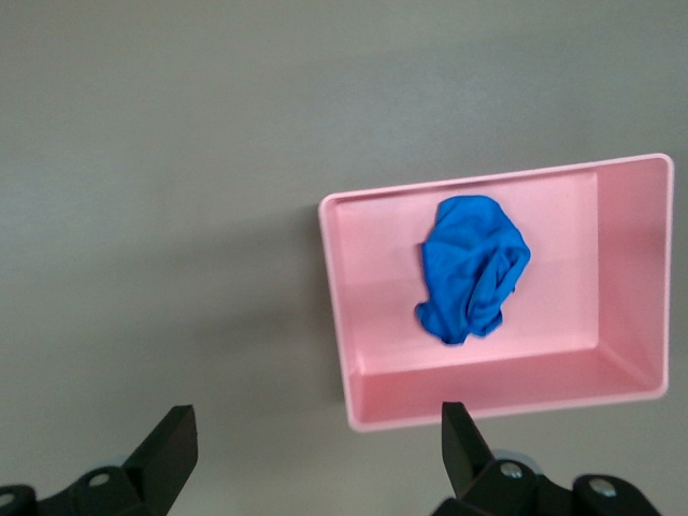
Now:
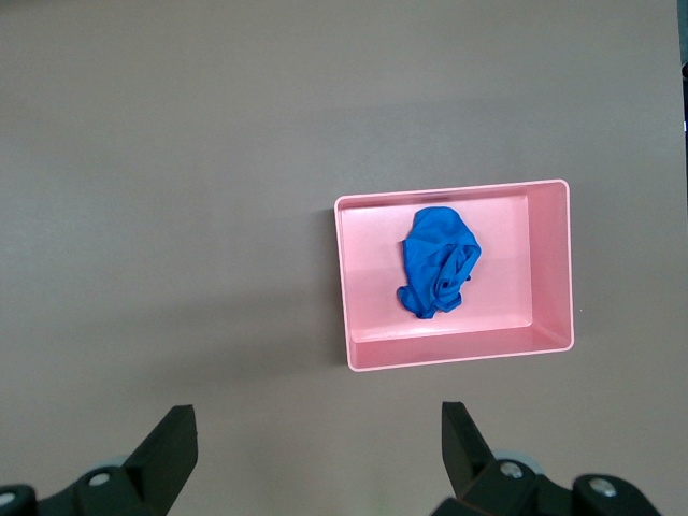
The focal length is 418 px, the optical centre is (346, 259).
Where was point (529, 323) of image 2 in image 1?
[594, 344]
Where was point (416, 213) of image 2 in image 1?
[440, 204]
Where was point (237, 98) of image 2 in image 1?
[184, 54]
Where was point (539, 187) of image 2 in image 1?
[619, 164]
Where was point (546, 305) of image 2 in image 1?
[621, 326]
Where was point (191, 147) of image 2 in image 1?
[130, 128]
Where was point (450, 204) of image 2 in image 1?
[487, 191]
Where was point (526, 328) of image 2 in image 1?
[590, 352]
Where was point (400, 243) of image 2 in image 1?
[418, 246]
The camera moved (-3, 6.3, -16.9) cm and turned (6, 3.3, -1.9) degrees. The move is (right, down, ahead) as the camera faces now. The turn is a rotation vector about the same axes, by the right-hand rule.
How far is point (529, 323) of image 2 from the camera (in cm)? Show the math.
In image 1: (594, 344)
Lens distortion: small
Without the rotation = (594, 344) rotated by (-6, -3.3, 1.9) degrees = (565, 395)
Disparity in y = 395 - 323 = 72 px
Pixels from centre = 395 - 259 = 136 px
Depth = (focal length · move down - pixels from centre · move ahead) / disparity = (418 · 6.3 - 136 · (-16.9)) / 72 = (2633.4 - (-2298.4)) / 72 = 4931.8 / 72 = 68.5 cm
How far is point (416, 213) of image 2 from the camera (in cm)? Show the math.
In image 1: (440, 204)
Lens distortion: small
Without the rotation = (440, 204) rotated by (-6, -3.3, 1.9) degrees = (415, 251)
Disparity in y = 251 - 213 = 38 px
Pixels from centre = 251 - 259 = -8 px
Depth = (focal length · move down - pixels from centre · move ahead) / disparity = (418 · 6.3 - (-8) · (-16.9)) / 38 = (2633.4 - 135.2) / 38 = 2498.2 / 38 = 65.7 cm
